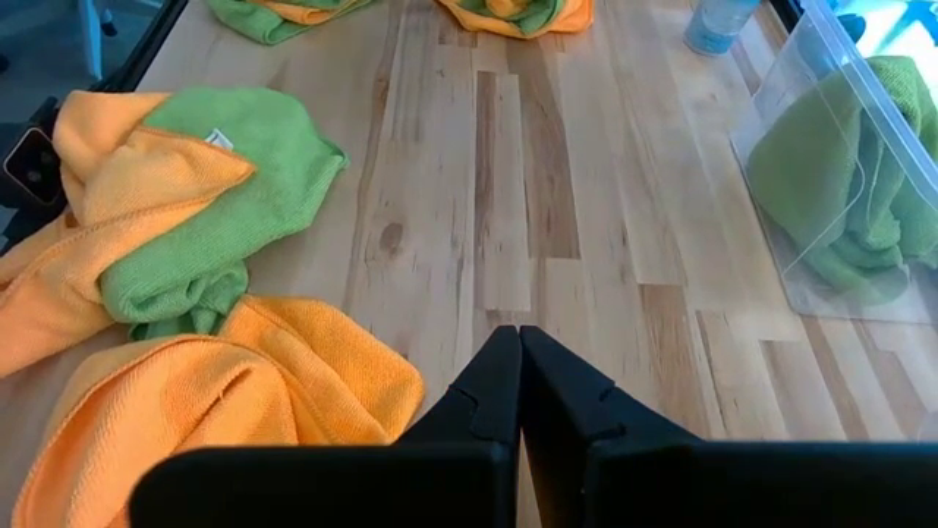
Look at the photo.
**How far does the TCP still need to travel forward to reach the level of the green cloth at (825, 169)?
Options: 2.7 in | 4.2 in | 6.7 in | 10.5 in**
10.5 in

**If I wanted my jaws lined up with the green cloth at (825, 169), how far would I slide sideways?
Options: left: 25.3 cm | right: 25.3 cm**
right: 25.3 cm

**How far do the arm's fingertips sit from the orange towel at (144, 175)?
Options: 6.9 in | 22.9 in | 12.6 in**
12.6 in

